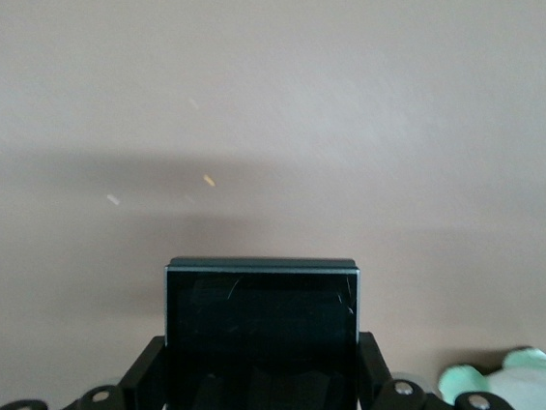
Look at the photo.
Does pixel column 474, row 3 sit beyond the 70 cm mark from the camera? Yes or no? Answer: No
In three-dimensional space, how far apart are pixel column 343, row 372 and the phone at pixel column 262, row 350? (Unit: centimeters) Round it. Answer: Around 3 cm.
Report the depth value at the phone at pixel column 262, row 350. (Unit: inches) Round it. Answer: Its depth is about 5 in.
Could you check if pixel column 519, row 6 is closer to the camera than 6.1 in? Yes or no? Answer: No
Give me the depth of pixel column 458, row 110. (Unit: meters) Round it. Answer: Roughly 0.30 m.
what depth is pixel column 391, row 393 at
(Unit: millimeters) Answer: Roughly 105 mm from the viewpoint.
